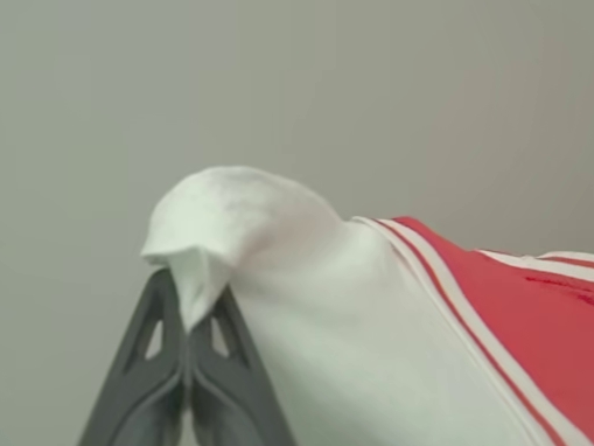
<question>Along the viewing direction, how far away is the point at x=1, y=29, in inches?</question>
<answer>around 10.1 in</answer>
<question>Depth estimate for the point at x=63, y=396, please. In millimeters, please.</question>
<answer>around 298 mm</answer>
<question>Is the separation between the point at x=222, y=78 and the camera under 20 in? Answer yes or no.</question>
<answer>yes</answer>
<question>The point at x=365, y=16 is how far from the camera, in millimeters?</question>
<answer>around 298 mm</answer>
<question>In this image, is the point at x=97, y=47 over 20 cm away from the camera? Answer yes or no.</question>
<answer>yes</answer>
